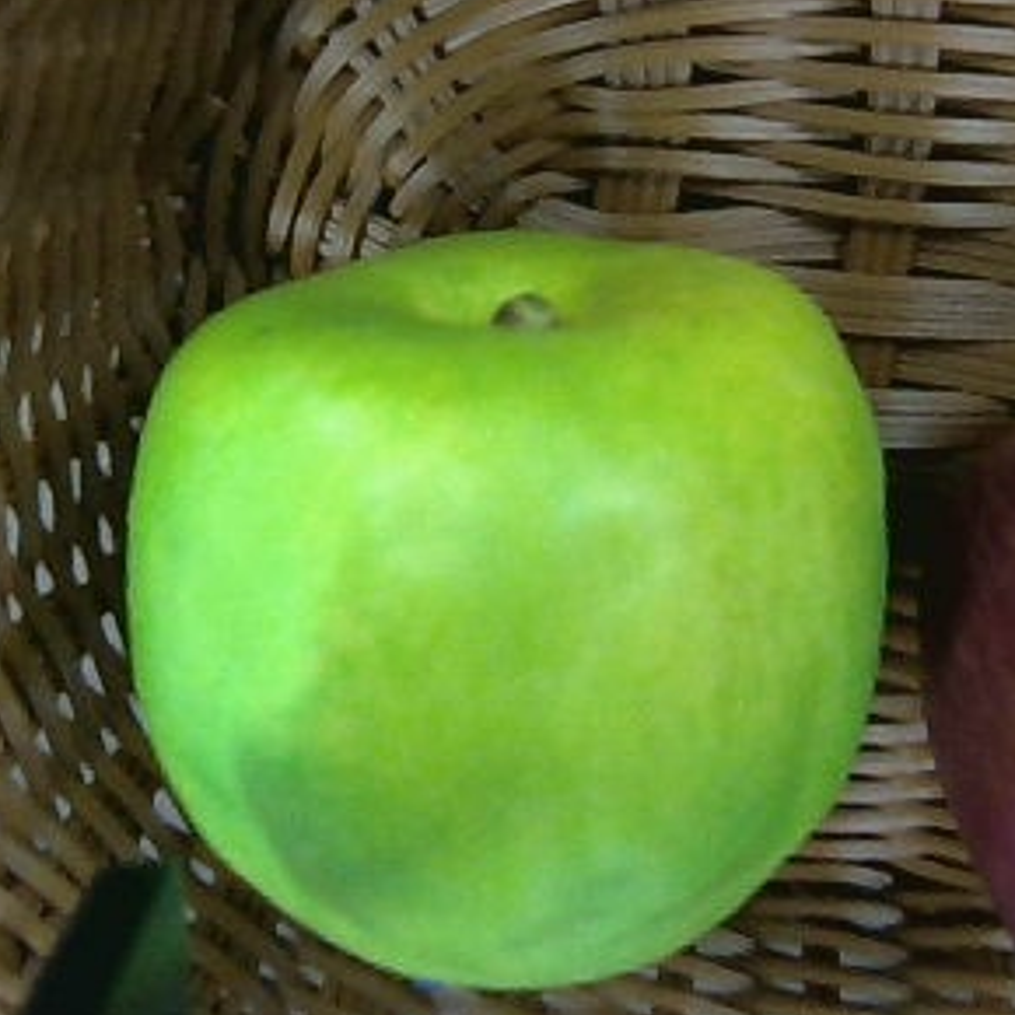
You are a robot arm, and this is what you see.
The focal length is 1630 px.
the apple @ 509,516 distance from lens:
15.5 centimetres
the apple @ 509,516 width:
8.0 centimetres
